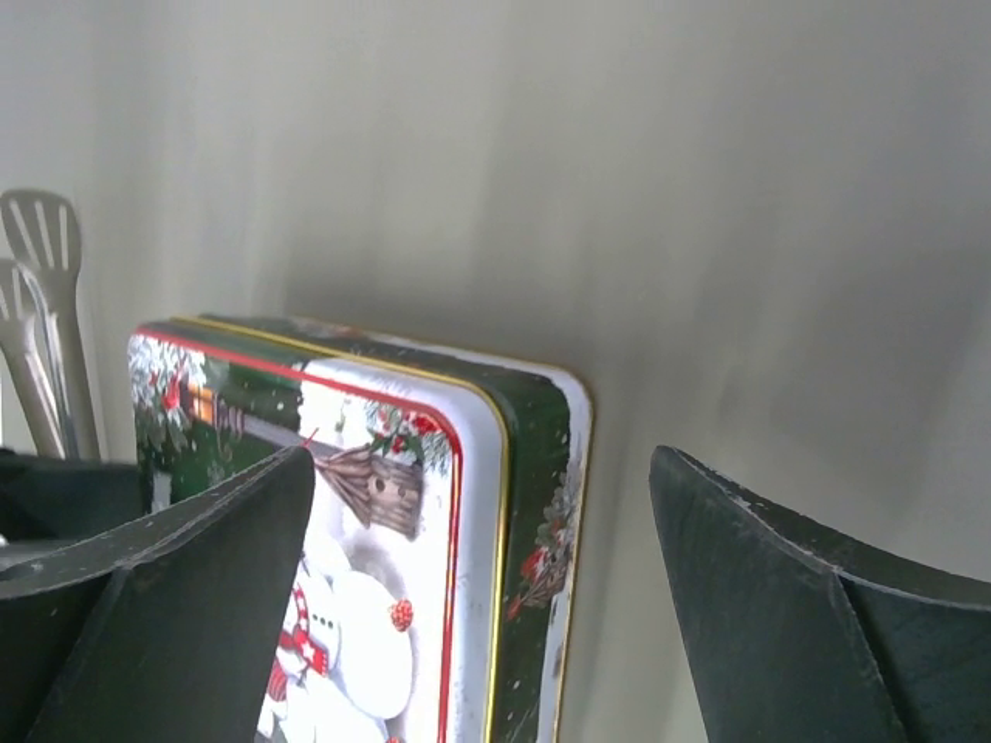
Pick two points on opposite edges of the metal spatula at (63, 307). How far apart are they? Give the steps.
Actual span: about 16.7 cm
Opposite edges: (31, 189), (95, 425)
Apparent span = sqrt((95 - 31)^2 + (425 - 189)^2) = 245 px
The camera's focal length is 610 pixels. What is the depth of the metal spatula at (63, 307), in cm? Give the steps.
Depth = focal length * actual span / apparent span = 610 * 16.7 / 245 = 41.6 cm
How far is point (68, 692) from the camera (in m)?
0.063
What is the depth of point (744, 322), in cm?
16.1
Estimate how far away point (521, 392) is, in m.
0.152
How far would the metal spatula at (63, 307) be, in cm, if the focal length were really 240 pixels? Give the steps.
Depth = focal length * actual span / apparent span = 240 * 16.7 / 245 = 16.4 cm
